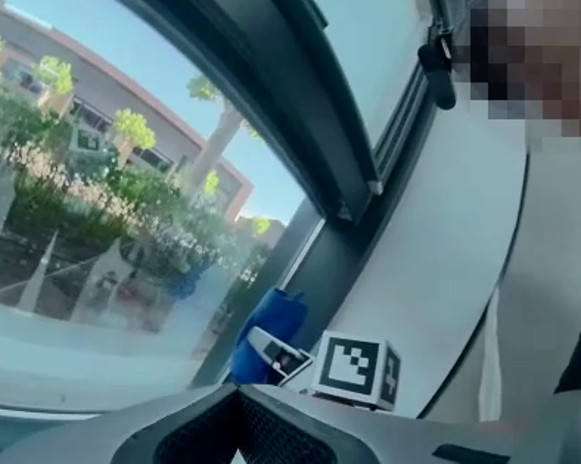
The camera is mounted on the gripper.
depth check: the surface at (326, 386) beyond the blue cloth near (270, 329)?
Nope.
How far does the surface at (351, 380) lie from the point of view of this shot? Tell me briefly.
183 mm or so.
Give the depth of the surface at (305, 259) relative to the camera. Tell me briefly.
Its depth is about 517 mm.
